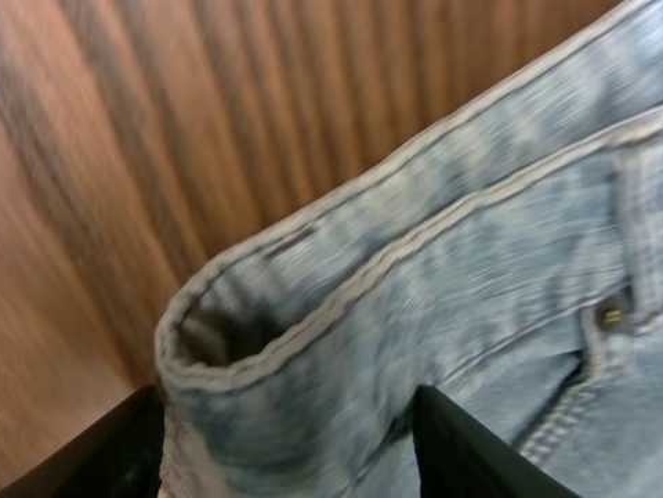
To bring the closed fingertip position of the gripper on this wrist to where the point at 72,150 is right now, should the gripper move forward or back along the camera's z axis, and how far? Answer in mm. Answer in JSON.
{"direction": "back", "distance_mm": 20}

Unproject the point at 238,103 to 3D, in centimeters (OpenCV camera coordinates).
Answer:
(-1.7, -2.7, 8.1)

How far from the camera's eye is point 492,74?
97 mm

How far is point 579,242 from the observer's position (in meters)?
0.116

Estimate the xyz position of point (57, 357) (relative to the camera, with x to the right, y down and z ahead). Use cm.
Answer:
(-5.5, 2.2, 8.5)

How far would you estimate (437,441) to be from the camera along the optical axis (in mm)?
82

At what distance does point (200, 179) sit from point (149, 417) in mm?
47

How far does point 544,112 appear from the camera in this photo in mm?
101

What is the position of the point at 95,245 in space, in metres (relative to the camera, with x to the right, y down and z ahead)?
(-0.044, -0.001, 0.081)

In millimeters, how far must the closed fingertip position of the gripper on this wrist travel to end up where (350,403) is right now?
14

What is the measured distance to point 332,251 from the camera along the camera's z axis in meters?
0.093

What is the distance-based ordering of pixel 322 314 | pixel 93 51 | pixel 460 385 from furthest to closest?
pixel 460 385, pixel 322 314, pixel 93 51

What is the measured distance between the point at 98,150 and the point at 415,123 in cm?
6.2

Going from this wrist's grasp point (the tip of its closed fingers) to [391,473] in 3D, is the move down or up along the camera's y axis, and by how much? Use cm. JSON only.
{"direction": "down", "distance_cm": 2.2}

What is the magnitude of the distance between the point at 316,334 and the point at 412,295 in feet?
0.080

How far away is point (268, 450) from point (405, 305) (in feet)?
0.139

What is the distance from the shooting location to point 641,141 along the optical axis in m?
0.113

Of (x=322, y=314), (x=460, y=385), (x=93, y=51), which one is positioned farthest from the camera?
(x=460, y=385)

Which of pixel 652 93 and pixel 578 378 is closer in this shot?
pixel 652 93

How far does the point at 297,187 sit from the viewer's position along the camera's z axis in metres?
0.090

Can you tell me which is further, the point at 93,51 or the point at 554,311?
the point at 554,311

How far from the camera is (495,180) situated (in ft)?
0.337

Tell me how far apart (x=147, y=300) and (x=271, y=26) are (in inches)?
2.25

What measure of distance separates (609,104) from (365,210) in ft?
0.206

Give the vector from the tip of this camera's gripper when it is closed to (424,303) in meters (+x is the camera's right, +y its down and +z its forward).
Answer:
(0.030, -0.022, 0.009)

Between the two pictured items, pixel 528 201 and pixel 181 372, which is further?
pixel 528 201

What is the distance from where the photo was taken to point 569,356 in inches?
5.18
